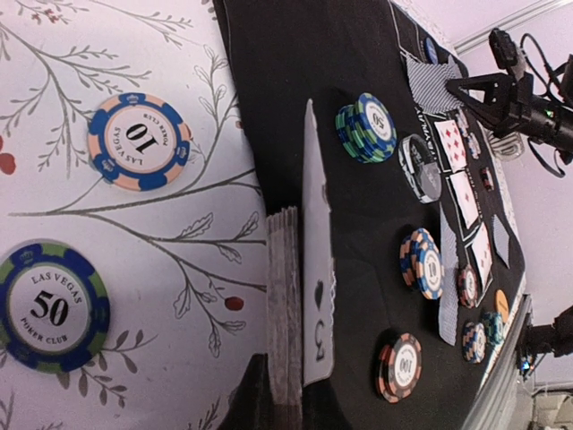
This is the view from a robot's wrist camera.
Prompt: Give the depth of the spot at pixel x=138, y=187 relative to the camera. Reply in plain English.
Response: 9.8 cm.

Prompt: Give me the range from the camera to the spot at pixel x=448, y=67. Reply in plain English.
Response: 32.3 cm from the camera.

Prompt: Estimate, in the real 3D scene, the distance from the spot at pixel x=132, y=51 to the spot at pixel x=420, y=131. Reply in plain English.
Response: 25.9 cm or so.

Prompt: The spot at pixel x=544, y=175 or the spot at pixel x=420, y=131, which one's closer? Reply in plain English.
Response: The nearer one is the spot at pixel x=420, y=131.

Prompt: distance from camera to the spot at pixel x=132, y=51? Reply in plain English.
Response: 10.8 cm from the camera.

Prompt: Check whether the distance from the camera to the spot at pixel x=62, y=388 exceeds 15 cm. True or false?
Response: False.

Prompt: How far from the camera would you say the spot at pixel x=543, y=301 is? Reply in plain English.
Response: The depth is 59.7 cm.

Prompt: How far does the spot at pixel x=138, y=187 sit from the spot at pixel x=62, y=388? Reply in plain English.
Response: About 7.3 cm apart.

